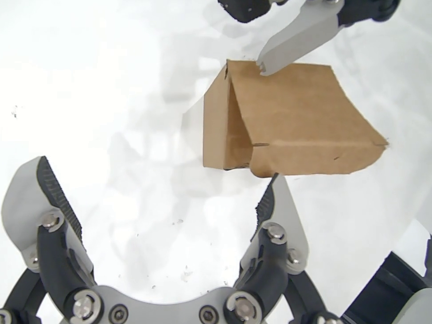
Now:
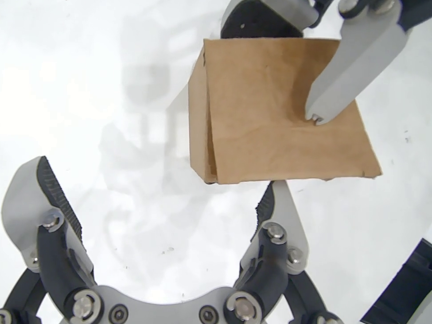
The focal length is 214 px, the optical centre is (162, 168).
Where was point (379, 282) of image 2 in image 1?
[365, 273]
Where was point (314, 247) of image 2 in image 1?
[308, 232]
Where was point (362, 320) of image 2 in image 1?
out of view
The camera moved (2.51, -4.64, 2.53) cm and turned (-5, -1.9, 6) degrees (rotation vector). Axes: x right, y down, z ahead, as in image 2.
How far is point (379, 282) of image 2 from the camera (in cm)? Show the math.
Same point in image 1: (365, 273)
Lens distortion: too large to triangulate
Depth ≈ 21.5 cm
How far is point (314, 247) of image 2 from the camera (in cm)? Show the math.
Same point in image 1: (308, 232)
Lens distortion: too large to triangulate
Depth ≈ 21.2 cm
